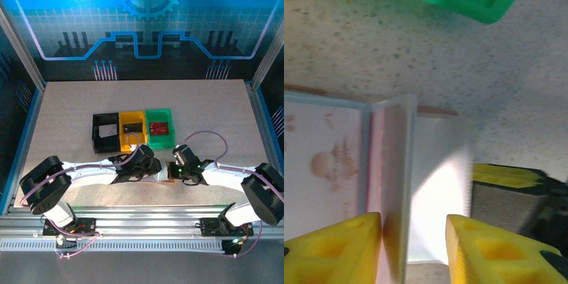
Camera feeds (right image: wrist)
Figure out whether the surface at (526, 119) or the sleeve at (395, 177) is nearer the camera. the sleeve at (395, 177)
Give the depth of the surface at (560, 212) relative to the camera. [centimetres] roughly 11.7 centimetres
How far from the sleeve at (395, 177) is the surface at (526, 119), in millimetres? roughly 200 millimetres
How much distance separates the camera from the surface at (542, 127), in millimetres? roughly 278 millimetres
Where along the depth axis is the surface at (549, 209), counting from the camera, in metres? roughly 0.119 metres
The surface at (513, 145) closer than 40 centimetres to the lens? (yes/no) yes
